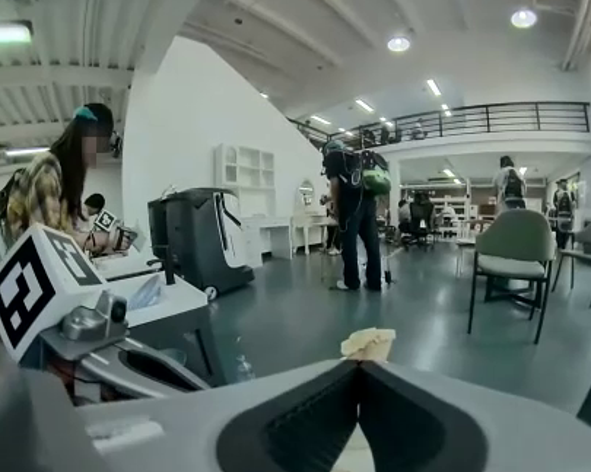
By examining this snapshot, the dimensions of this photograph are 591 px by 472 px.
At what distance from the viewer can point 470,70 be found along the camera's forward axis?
12.642 ft

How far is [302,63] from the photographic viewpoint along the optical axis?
6.32 m

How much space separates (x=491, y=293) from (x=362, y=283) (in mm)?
1300

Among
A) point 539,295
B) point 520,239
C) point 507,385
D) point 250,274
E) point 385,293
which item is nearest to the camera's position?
point 507,385

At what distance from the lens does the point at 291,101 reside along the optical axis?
7735 millimetres

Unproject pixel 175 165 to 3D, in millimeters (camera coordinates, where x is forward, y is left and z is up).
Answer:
(2943, 1651, 946)

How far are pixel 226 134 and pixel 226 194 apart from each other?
5.610 feet

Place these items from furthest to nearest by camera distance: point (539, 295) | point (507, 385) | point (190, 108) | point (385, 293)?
point (190, 108) > point (385, 293) > point (539, 295) > point (507, 385)

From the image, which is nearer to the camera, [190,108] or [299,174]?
[190,108]

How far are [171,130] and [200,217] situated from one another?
1.66 m

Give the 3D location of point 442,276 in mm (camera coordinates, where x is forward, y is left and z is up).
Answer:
(2177, -1722, -475)

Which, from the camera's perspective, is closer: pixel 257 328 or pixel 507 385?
pixel 507 385

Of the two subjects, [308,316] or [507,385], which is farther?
[308,316]

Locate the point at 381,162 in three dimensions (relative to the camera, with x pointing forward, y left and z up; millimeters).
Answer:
(1690, -688, 631)

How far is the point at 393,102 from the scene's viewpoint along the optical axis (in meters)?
6.47

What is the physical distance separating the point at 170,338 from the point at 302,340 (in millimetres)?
828

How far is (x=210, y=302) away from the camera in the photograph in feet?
6.93

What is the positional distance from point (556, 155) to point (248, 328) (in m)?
7.14

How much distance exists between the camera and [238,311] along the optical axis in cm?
186.6

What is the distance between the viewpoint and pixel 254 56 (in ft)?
19.69

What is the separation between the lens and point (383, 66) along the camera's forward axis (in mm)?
5458

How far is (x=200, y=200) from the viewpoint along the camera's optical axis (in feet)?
6.88

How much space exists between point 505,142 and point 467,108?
1.37m
